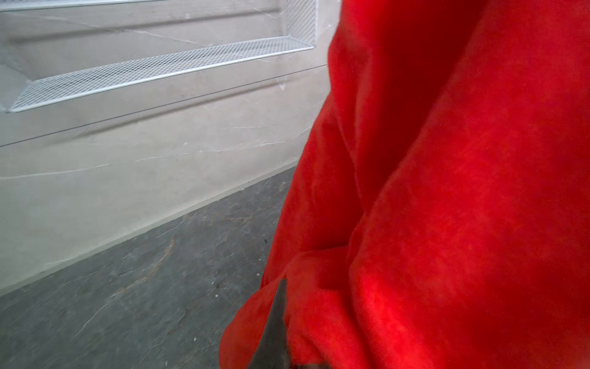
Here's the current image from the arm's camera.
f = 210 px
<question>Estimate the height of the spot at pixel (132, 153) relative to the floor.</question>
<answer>Its height is 15.3 cm.</answer>
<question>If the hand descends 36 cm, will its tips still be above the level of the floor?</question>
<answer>no</answer>
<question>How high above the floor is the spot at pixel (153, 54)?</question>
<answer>It's 30.2 cm up.</answer>
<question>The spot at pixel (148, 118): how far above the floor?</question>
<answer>Its height is 20.6 cm.</answer>
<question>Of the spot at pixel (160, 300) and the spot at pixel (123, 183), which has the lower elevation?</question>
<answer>The spot at pixel (160, 300) is lower.</answer>
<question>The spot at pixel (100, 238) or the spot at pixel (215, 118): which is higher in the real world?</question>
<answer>The spot at pixel (215, 118) is higher.</answer>
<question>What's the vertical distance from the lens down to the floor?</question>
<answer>The camera is at 35.0 cm.</answer>
